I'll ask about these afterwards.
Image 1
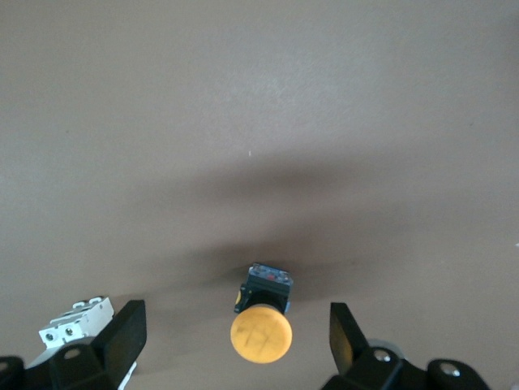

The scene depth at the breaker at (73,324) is 24.4 cm.
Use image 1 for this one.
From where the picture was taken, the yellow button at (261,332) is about 19.6 cm away.
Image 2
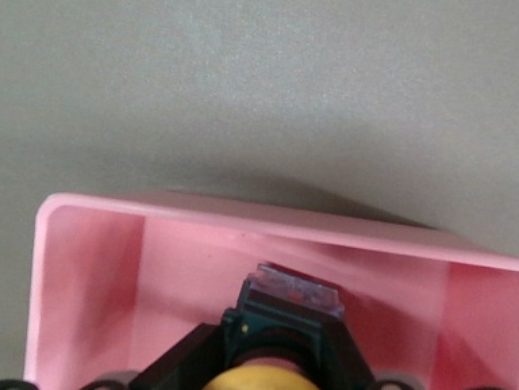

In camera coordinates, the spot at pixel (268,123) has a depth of 21.0 cm.
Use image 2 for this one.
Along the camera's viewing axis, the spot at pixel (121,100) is 21.6 cm out.
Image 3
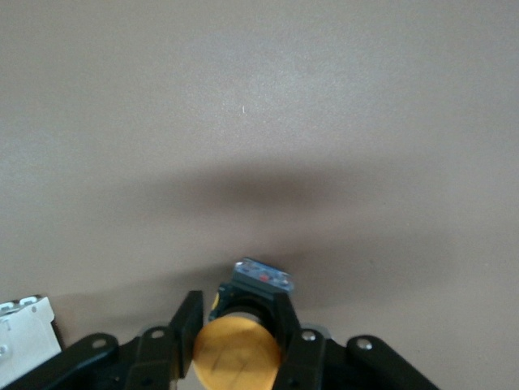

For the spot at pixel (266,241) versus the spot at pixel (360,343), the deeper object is the spot at pixel (266,241).
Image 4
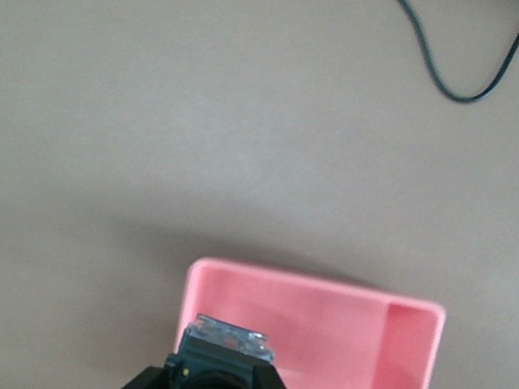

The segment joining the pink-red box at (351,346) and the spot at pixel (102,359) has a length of 17.6 cm.
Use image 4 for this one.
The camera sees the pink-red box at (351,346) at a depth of 32.6 cm.
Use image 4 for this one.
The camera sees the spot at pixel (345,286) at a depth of 28.0 cm.
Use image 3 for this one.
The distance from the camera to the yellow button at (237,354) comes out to 12.9 cm.
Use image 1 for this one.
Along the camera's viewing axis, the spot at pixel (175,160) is 25.7 cm out.
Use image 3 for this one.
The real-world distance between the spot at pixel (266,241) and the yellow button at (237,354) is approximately 8.3 cm.
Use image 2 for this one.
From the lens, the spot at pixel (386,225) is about 19.9 cm away.
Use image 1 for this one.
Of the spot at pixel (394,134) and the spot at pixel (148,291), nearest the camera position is the spot at pixel (394,134).
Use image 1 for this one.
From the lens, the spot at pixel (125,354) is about 12.5 cm away.
